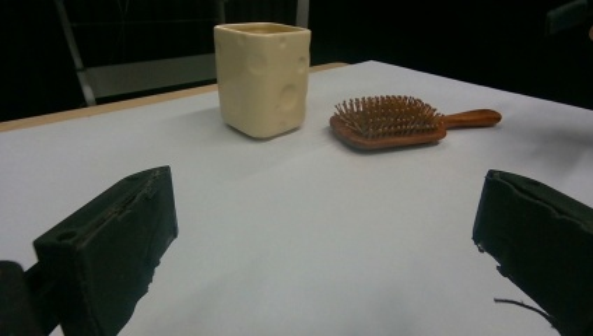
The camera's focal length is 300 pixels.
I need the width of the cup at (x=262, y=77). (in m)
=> About 0.099 metres.
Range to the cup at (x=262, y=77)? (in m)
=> About 0.298 metres.
